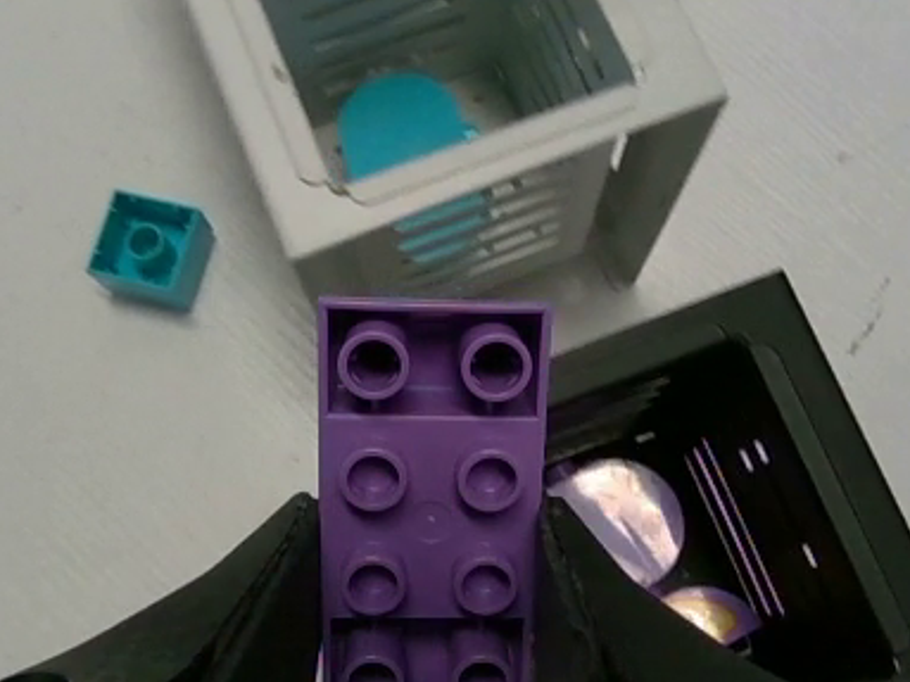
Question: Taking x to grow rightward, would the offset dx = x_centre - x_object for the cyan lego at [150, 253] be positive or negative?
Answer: positive

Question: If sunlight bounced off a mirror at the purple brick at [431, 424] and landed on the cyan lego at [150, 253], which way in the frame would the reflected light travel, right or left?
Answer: left

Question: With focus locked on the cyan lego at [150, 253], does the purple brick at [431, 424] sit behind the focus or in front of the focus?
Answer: in front of the focus

